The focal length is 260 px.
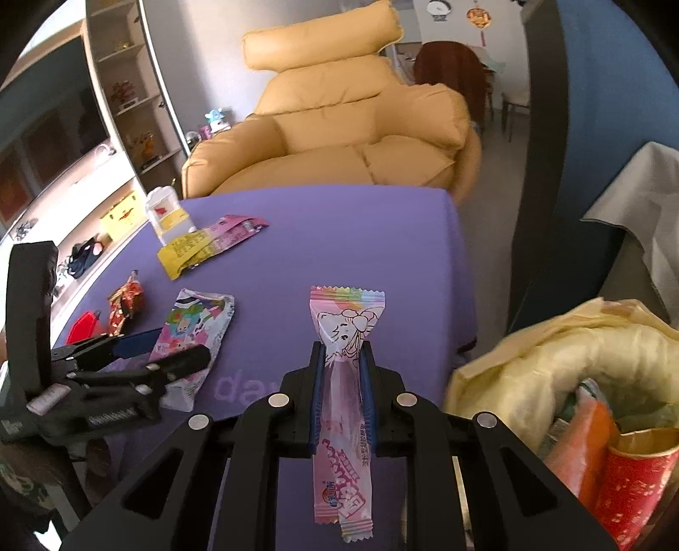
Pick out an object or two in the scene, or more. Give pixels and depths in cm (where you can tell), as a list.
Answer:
- yellow bag (565, 373)
- table (340, 237): 26.2 cm
- thin pink wrapper (344, 441): 10.2 cm

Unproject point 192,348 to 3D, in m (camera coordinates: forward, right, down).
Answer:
(0.152, -0.099, 0.042)

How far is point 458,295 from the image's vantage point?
7.91 inches

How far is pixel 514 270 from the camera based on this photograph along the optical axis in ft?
2.47

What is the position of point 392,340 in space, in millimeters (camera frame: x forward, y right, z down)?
(174, 35, 37)

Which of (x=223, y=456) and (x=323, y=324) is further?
(x=323, y=324)

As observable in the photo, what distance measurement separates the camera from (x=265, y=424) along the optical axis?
65 millimetres

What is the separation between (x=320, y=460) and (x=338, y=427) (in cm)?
1.7

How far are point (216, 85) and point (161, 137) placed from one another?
78.0 cm

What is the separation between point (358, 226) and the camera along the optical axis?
27.0cm

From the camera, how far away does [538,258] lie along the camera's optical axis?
439 millimetres

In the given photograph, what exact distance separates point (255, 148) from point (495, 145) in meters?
2.24

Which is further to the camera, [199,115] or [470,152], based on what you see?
[199,115]

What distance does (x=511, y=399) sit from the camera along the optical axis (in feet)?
0.36

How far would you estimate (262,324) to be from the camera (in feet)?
0.66

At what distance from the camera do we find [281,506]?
10.6 centimetres

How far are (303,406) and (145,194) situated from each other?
1.90m
